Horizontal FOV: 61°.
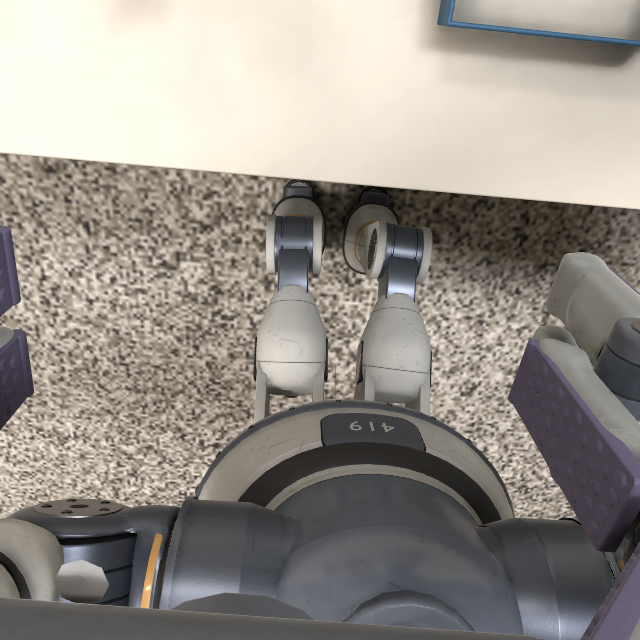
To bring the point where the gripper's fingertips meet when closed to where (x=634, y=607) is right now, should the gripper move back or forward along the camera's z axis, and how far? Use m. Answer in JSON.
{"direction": "back", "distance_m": 0.064}

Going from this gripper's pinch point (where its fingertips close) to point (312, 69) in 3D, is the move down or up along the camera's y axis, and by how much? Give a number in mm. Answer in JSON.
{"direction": "up", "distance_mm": 176}

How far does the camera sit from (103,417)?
60.71 inches

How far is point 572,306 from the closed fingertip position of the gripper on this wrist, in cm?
8.3

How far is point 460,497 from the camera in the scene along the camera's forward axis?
17.80 inches

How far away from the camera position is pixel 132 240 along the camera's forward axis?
1.27 meters

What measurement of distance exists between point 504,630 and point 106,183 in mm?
1169

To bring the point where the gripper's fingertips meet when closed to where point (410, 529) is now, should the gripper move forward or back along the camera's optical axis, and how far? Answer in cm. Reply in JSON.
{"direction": "forward", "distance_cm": 22.0}

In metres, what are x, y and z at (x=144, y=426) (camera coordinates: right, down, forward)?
(-0.507, 0.308, 1.560)

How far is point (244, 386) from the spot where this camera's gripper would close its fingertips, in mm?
1385

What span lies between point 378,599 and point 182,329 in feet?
3.81

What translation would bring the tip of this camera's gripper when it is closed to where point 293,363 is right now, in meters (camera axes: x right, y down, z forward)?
(-0.027, 0.055, 0.613)

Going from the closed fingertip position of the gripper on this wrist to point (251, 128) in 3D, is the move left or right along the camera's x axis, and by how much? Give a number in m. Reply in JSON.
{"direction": "left", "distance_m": 0.039}

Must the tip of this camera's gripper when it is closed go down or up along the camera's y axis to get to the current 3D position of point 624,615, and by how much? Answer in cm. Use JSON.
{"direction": "down", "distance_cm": 3.2}

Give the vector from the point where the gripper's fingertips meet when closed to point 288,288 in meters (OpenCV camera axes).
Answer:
(-0.037, -0.052, 0.672)

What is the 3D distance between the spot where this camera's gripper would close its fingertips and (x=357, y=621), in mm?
243

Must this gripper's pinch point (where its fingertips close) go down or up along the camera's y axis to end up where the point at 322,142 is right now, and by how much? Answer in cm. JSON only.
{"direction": "up", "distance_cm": 13.4}

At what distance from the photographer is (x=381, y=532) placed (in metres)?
0.35

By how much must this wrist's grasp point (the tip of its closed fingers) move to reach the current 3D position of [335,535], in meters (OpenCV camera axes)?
(0.020, 0.134, 0.218)

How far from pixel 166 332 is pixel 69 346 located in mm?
264
